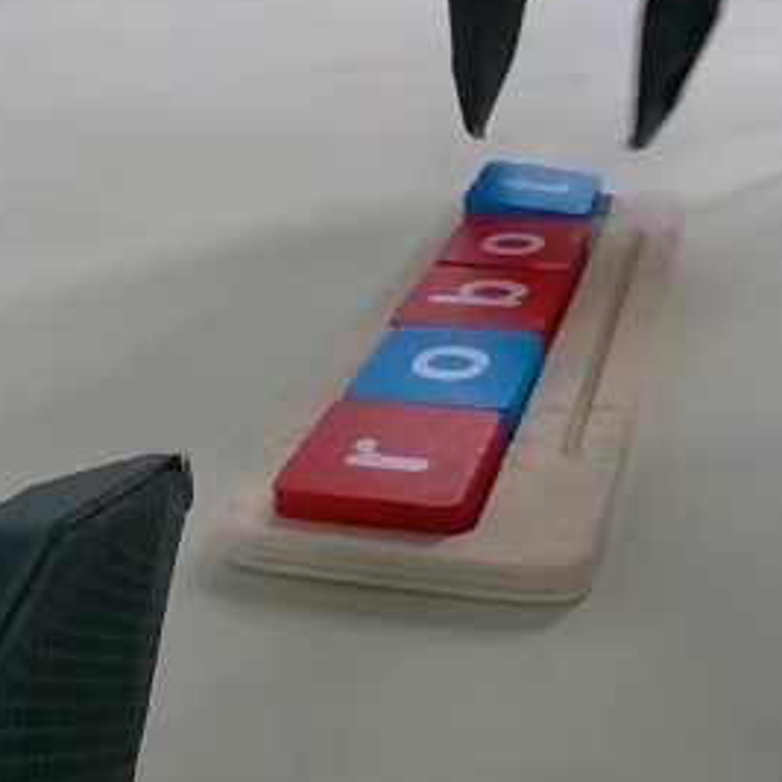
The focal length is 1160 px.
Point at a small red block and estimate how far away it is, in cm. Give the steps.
Pixel: (376, 467)
Edges: (290, 459), (497, 475)
Size in pixels = √((497 - 290)² + (475 - 459)²) = 208 px
True size ≈ 3.3 cm
Distance from the camera = focal length × true size / size in pixels = 1160 × 3.3 / 208 = 18.4 cm
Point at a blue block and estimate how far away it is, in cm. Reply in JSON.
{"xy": [423, 364], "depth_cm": 21.1}
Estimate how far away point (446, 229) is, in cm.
29.8
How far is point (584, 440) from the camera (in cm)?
19.5
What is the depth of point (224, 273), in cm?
28.4
